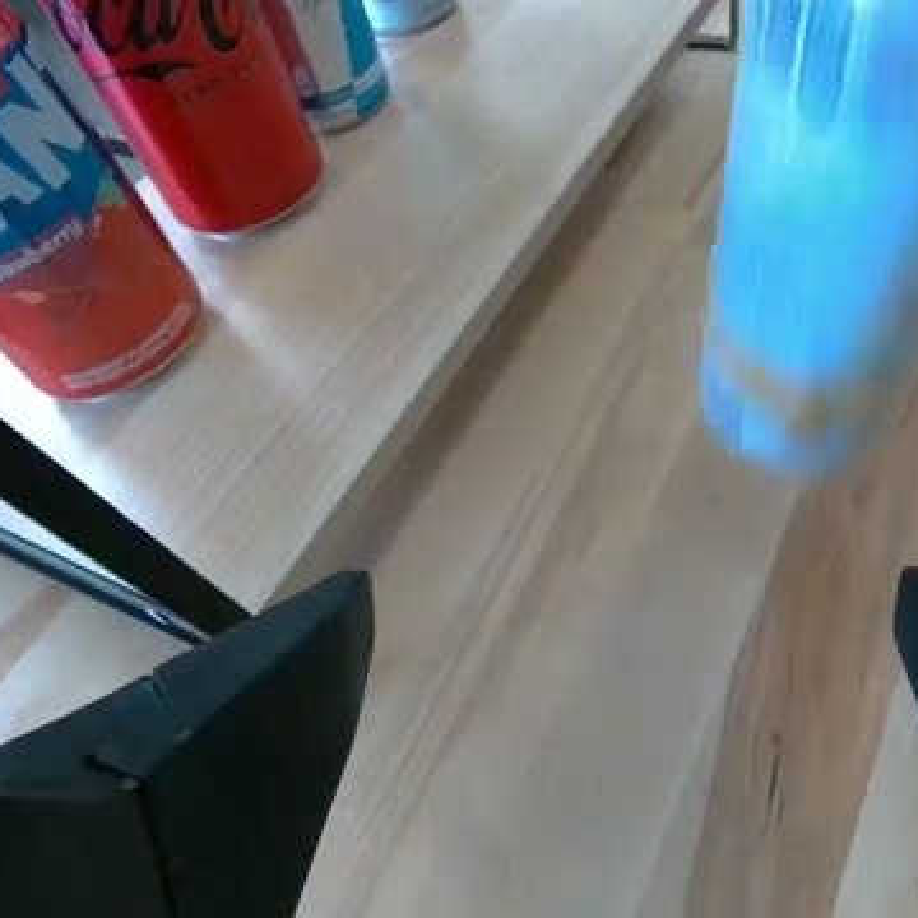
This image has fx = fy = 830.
The red can at <179, 54> sits 26.4 cm from the gripper's fingertips.
